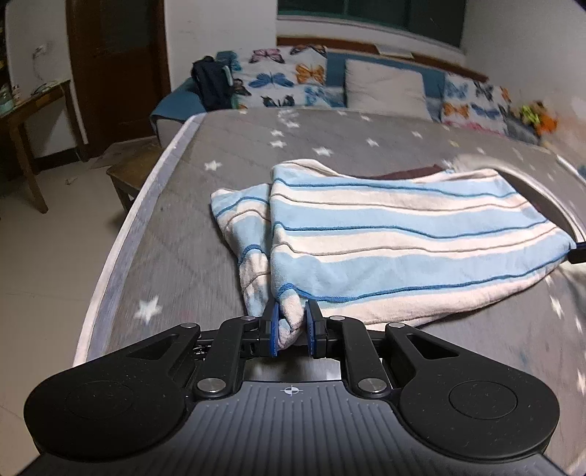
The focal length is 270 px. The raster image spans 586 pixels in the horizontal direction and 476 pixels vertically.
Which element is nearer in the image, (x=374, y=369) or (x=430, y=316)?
(x=374, y=369)

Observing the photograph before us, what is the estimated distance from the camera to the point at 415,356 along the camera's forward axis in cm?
7.0

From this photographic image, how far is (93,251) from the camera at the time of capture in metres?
1.137

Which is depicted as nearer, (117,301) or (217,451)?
(217,451)

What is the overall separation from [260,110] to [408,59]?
1.975 m

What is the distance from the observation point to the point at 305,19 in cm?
183.5

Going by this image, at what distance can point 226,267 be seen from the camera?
0.221 meters

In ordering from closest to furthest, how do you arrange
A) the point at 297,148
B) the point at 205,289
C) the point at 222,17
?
the point at 205,289 < the point at 297,148 < the point at 222,17

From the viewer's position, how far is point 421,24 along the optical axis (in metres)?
1.967

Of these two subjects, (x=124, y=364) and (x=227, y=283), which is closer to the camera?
(x=124, y=364)

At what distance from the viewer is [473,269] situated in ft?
0.633

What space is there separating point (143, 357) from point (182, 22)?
215.3 centimetres

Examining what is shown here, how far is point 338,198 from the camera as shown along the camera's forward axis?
0.245 m

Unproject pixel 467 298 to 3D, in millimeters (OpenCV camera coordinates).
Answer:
(133, 45, 175)

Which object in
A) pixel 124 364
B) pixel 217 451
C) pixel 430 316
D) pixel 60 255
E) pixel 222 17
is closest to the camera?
pixel 217 451

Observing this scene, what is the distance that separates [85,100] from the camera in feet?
5.087

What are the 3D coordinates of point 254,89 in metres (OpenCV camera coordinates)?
(-0.226, -0.894, 1.449)

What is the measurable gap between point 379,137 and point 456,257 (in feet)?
1.045

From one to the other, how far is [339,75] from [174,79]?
1.198 meters

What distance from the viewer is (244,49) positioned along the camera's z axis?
4.744 feet

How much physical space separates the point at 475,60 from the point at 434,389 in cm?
332.6

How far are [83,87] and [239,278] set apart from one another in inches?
96.29

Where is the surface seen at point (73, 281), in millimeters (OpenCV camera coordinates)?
(-1058, 199, 996)
